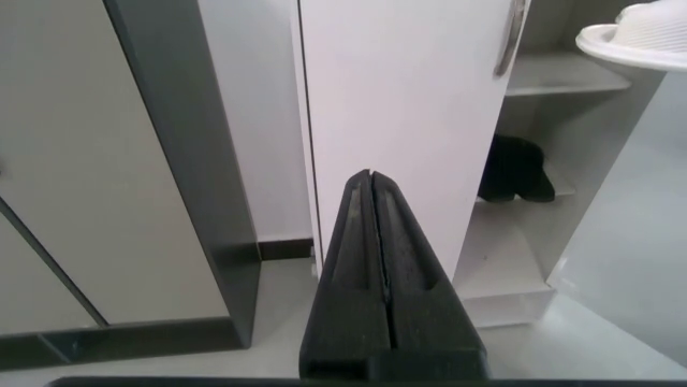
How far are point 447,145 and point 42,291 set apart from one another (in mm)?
692

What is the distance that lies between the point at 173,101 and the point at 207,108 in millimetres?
136

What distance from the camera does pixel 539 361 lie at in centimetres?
74.6

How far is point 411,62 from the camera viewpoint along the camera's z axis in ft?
1.323

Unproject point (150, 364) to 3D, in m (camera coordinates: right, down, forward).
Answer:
(-0.408, 0.356, 0.741)

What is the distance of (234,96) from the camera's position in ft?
2.221

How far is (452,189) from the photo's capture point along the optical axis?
1.717 feet

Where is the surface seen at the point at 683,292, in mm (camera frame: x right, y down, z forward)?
(535, 150, 544)

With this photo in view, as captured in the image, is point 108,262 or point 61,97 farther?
point 108,262

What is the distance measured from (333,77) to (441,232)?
1.032 ft

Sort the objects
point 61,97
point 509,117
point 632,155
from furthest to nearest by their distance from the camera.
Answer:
point 509,117
point 632,155
point 61,97

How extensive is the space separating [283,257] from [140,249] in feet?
1.464

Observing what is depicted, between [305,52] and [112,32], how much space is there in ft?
0.645

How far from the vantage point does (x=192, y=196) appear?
51.2cm

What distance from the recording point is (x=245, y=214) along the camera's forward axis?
808mm

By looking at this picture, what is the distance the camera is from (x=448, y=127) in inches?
18.08

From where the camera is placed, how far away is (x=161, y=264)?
1.876 ft

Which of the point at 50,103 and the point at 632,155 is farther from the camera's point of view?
the point at 632,155

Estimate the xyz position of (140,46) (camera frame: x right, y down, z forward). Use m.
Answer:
(-0.220, -0.164, 0.379)

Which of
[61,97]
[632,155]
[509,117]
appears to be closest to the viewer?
[61,97]

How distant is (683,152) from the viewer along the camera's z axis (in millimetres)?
479

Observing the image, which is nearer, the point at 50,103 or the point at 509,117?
the point at 50,103

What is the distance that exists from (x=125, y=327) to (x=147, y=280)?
0.533ft
